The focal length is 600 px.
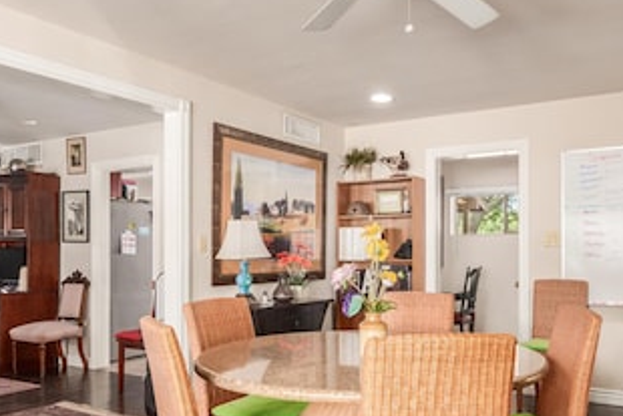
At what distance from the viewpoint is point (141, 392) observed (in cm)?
491

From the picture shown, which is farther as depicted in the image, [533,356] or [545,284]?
[545,284]

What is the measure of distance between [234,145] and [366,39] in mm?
1504

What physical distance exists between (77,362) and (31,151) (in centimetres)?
236

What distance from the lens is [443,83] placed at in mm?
4317

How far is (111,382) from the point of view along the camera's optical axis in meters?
5.27

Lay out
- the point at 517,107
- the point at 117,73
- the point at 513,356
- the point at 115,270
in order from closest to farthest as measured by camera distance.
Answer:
the point at 513,356 → the point at 117,73 → the point at 517,107 → the point at 115,270

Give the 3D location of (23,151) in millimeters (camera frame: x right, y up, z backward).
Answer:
(-3159, 604, -6856)

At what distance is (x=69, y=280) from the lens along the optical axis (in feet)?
20.1

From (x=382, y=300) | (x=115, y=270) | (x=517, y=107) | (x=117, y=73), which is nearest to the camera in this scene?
(x=382, y=300)

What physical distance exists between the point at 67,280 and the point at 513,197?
4926 millimetres

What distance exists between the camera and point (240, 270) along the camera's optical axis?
177 inches

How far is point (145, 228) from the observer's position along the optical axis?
257 inches

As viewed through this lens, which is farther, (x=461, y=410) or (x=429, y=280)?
(x=429, y=280)

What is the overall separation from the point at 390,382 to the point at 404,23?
2258 millimetres

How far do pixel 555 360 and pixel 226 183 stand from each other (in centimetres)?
279

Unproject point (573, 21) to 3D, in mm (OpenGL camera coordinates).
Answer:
(1388, 981, -3130)

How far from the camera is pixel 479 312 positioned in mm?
6715

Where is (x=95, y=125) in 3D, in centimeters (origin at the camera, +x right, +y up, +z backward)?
(-203, 77, -587)

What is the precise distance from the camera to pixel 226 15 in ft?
10.3

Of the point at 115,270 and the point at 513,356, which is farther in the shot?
the point at 115,270

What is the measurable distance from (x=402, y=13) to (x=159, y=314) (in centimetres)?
361

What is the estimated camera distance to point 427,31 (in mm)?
3318
